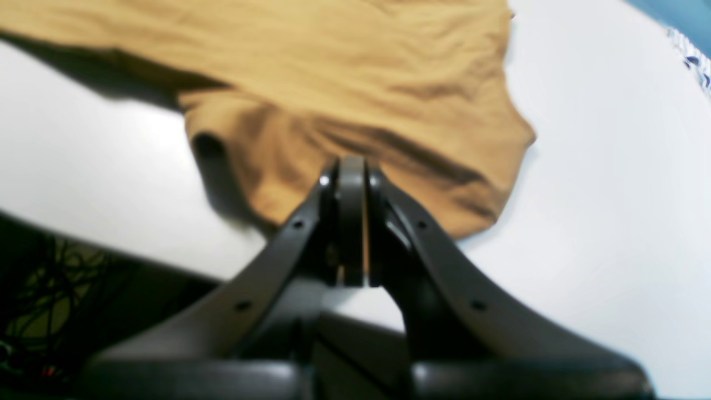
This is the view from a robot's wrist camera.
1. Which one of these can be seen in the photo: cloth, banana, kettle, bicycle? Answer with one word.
Cloth
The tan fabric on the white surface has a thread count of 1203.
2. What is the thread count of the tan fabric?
The tan fabric has a thread count of 1203.
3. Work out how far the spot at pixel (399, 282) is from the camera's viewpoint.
It's about 0.087 m away.
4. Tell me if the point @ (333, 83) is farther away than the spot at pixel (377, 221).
Yep
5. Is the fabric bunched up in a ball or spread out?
Mostly spread out
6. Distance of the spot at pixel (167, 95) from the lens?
Maybe 0.196 m.
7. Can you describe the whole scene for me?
A mustard-tan piece of fabric lies across a white surface, with some creases and a raised fold on its left side. A black two-fingered gripper reaches in from the bottom of the view. The area below the surface is dark, with tangled cables at the lower left.
